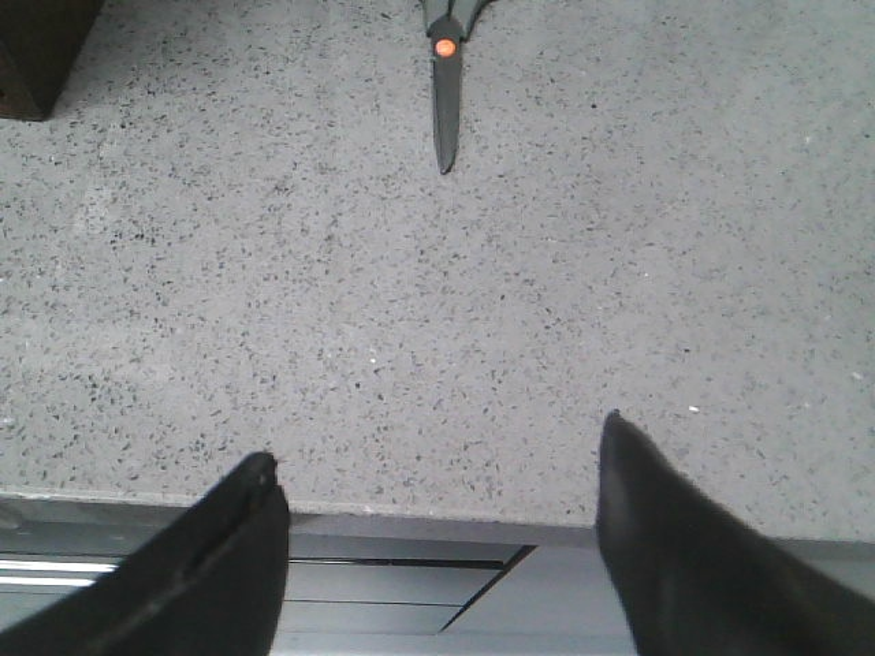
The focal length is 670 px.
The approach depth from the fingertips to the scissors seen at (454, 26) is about 0.295 m.
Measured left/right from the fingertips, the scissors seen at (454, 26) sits 0.006 m right.
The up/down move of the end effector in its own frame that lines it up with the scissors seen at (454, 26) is 0.087 m up.
